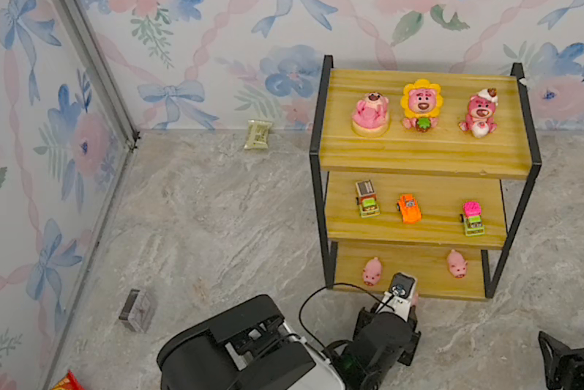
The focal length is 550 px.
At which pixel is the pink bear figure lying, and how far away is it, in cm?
(480, 113), 71.6 cm
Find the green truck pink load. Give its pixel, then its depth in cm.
(473, 216), 83.7 cm
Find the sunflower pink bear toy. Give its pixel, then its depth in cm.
(421, 100), 72.1 cm
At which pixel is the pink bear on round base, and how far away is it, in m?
(372, 116), 0.728 m
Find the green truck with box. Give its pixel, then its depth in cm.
(365, 191), 85.5 cm
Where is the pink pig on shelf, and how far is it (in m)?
(457, 267), 0.976 m
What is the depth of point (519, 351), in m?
0.916
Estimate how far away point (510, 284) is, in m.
0.991
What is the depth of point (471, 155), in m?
0.732
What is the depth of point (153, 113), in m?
1.224
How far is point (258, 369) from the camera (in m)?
0.509
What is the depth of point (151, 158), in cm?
119.1
